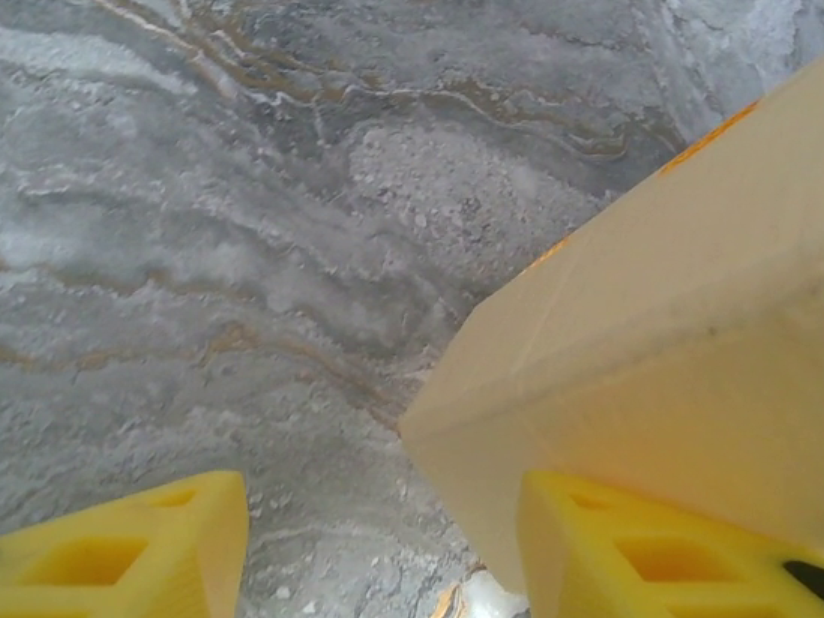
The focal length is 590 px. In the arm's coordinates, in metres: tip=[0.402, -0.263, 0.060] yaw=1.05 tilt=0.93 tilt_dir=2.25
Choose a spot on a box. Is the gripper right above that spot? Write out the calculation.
Box: at (667, 329)
Going straight down, the gripper lands at: (295, 511)
Gap right in the picture: about 0.015 m
Gap up in the picture: about 0.018 m
Picture right, in the arm's axes = (cos(yaw), sin(yaw)) = (cos(1.05), sin(1.05)) = (0.498, 0.867)
Picture up, in the arm's axes = (-sin(yaw), cos(yaw)) = (-0.867, 0.498)
Move = gap right * picture right + gap up * picture up = 0.015 * (0.498, 0.867) + 0.018 * (-0.867, 0.498) = (-0.008, 0.022) m
Target = tip + move = (0.402, -0.263) + (-0.008, 0.022) = (0.394, -0.241) m
Length of the move = sqrt((-0.008)^2 + 0.022^2) = 0.023 m
Lined up (within 0.02 m)? 0.023 >= 0.02, so no
